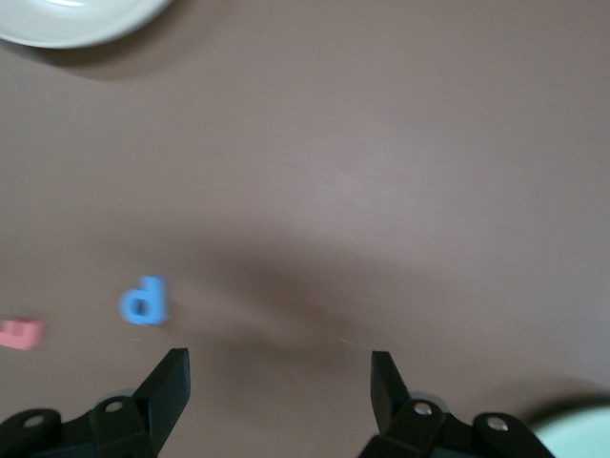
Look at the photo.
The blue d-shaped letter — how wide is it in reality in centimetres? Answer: 3.4
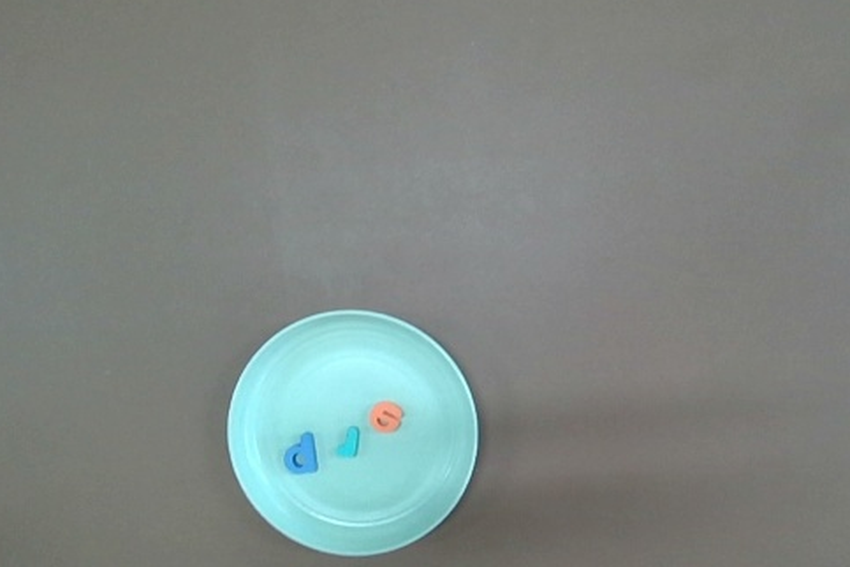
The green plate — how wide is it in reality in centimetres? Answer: 19.9
